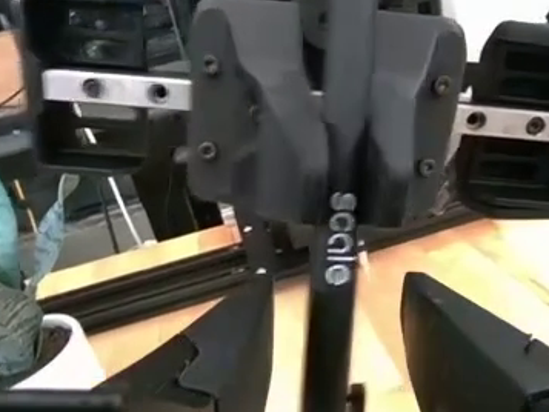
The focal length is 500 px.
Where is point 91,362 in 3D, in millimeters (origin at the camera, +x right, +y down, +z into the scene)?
(-142, 122, 392)

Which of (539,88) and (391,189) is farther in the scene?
(539,88)

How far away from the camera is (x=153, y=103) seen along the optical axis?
0.523ft

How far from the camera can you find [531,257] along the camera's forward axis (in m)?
0.47

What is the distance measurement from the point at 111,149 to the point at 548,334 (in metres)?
0.35

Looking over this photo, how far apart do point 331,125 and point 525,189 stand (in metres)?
0.10

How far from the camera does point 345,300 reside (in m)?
0.10

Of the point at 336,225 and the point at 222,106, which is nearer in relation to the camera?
the point at 336,225

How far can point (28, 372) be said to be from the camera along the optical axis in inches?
14.10

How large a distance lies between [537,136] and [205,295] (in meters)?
0.41

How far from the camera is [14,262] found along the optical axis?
33.8 centimetres

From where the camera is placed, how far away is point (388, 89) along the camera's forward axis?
0.12 meters

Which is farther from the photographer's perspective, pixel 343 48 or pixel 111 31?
pixel 111 31

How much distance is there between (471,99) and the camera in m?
0.17

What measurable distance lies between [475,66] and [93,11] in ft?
0.41

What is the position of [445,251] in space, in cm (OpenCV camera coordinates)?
(17.8, 4.7, 51.0)

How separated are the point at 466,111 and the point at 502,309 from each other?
1.002 feet

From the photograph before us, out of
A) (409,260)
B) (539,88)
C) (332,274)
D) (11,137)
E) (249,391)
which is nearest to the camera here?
(249,391)

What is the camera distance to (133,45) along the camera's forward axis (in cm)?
16.1

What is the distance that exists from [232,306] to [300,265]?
1.449ft

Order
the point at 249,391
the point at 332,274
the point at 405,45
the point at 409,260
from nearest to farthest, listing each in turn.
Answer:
the point at 249,391 → the point at 332,274 → the point at 405,45 → the point at 409,260

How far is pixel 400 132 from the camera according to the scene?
10.0 cm

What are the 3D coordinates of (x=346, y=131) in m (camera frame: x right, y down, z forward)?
(0.015, -0.015, 0.102)
